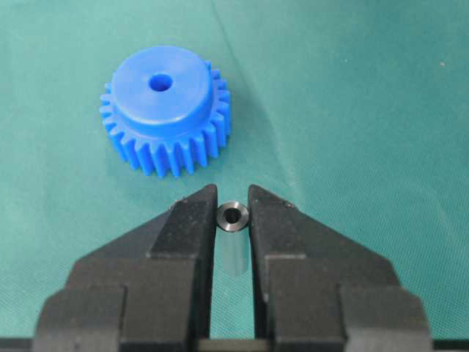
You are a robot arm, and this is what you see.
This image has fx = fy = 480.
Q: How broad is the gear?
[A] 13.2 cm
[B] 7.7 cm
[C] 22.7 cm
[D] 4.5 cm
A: B
